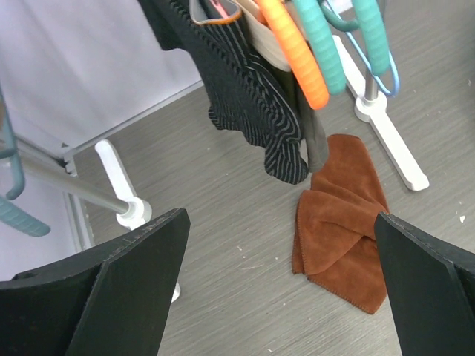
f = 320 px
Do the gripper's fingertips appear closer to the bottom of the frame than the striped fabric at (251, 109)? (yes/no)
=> yes
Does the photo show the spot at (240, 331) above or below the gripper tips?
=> below
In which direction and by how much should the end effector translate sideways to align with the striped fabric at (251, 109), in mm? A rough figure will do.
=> left: 27
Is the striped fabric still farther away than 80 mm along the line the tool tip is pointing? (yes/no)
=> yes
